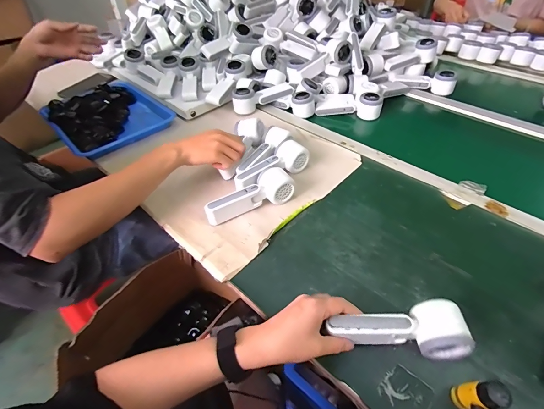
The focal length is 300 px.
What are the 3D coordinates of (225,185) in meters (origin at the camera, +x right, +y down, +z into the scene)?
(-0.094, -0.038, 0.612)

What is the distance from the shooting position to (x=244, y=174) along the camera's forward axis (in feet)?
1.868

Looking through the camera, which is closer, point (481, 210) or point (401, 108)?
point (481, 210)

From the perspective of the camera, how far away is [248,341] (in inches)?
12.98

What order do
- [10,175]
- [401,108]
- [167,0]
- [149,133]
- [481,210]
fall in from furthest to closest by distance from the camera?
[167,0] > [401,108] > [149,133] > [481,210] > [10,175]

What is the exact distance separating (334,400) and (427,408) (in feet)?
1.338

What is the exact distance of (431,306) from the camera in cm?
37.3

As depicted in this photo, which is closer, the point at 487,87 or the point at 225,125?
the point at 225,125

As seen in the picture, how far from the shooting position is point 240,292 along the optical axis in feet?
1.459

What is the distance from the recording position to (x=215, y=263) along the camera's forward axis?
1.574 feet

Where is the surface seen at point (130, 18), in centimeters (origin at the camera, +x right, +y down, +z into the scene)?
(-50.8, -66.5, 107.2)

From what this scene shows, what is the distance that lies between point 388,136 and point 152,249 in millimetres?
842

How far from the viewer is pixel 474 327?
1.293 feet

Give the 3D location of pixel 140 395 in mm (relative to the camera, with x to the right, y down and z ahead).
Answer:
(-142, 206, 323)

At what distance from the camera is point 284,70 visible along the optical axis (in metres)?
0.874

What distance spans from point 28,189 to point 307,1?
2.766 feet

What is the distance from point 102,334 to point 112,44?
897 millimetres

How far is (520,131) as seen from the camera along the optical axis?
769 mm

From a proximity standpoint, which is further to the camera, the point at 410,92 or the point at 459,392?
the point at 410,92

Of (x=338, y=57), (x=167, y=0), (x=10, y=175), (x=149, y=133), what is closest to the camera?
(x=10, y=175)

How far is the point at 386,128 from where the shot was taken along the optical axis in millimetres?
1023

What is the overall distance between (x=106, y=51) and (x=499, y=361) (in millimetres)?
1246

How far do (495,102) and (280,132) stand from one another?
956 mm
